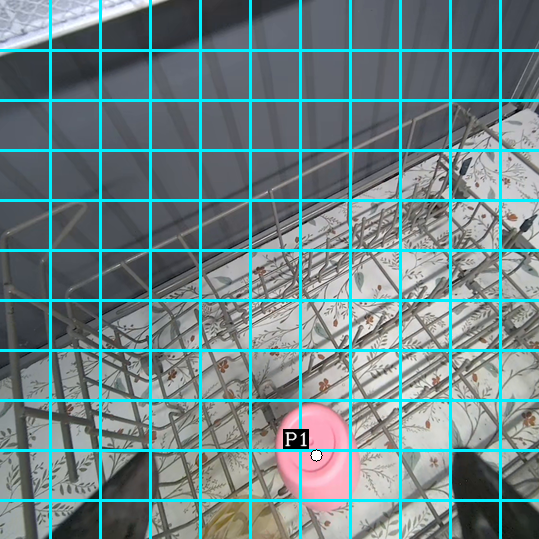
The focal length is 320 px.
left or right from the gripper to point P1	Right
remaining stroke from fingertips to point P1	10.5 centimetres
